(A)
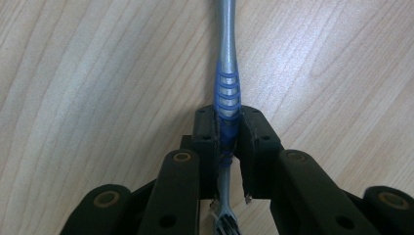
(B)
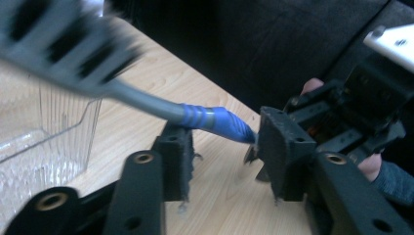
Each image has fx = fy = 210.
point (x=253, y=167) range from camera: 0.35 m
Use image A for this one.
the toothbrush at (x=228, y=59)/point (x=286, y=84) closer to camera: the toothbrush at (x=228, y=59)
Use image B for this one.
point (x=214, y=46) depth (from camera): 1.30 m
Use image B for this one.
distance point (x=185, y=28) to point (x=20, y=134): 1.27 m
